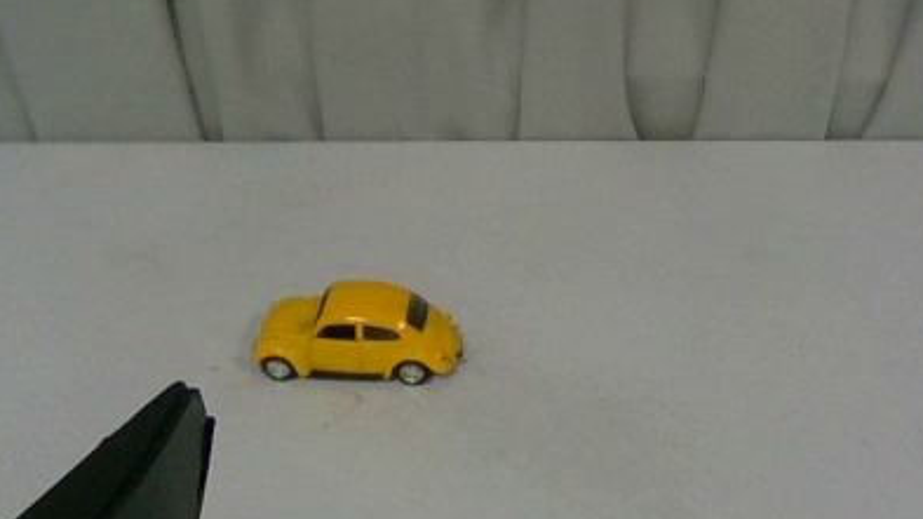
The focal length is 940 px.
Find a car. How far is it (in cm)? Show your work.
Location: (365, 327)
Edges: (262, 327), (459, 334)
Span in pixels = √((459 − 262)² + (334 − 327)²) = 197 px
True span ≈ 9.6 cm
Distance = focal length × true span / span in pixels = 940 × 9.6 / 197 = 45.8 cm
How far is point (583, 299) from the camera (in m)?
0.53
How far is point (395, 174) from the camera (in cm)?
64.4
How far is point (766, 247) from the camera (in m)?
0.57
